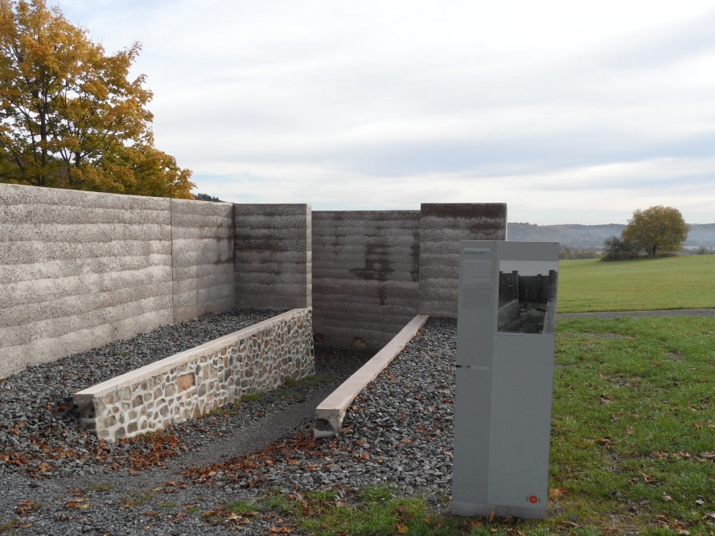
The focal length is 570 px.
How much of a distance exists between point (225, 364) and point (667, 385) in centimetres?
705

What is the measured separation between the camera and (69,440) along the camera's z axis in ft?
21.6

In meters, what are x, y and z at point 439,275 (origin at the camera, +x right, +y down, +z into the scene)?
(1.94, 0.17, 13.42)

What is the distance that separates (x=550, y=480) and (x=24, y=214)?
7.77 meters

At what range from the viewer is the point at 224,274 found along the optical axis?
1359 centimetres

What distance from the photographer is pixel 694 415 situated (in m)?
7.21

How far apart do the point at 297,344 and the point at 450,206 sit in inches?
188

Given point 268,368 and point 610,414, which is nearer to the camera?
point 610,414

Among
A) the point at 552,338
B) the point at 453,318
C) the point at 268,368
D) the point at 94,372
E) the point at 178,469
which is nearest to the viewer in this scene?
the point at 552,338

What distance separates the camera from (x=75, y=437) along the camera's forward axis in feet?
21.9

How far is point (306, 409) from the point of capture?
10244 mm

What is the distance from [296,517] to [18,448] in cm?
356

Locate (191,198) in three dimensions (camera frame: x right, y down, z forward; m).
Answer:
(-6.36, -2.67, 21.49)

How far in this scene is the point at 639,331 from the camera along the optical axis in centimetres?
1310

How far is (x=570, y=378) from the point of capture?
9270mm

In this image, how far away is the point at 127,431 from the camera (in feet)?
24.1

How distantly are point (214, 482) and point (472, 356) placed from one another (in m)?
3.00

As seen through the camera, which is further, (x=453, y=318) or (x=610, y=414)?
(x=453, y=318)

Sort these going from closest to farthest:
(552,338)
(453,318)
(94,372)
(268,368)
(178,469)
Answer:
(552,338) < (178,469) < (94,372) < (268,368) < (453,318)

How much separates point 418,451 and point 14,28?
18.7 m

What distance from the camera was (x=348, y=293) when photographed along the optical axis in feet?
49.1

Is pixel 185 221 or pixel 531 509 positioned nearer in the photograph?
pixel 531 509

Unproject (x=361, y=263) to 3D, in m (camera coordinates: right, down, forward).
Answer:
(0.10, -0.13, 14.72)
